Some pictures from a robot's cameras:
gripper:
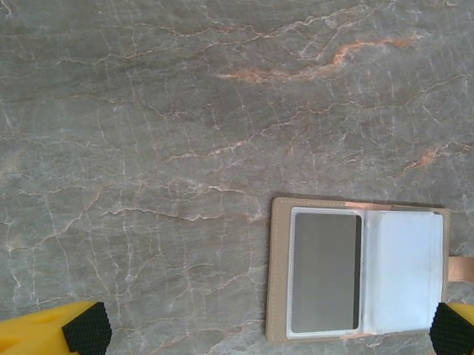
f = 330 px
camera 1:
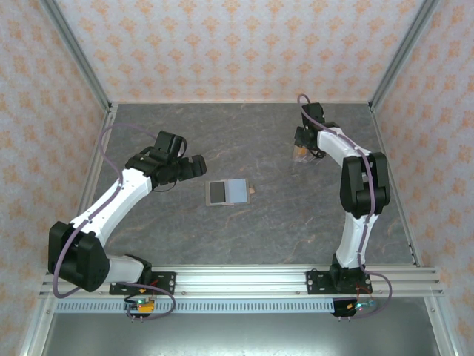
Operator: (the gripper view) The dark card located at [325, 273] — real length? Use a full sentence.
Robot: The real-world length of the dark card located at [325, 273] comes to approximately 0.088 meters.
